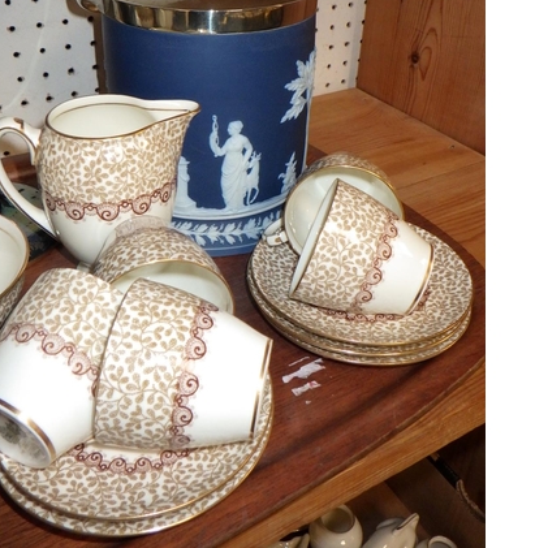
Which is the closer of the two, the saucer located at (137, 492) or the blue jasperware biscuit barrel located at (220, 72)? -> The saucer.
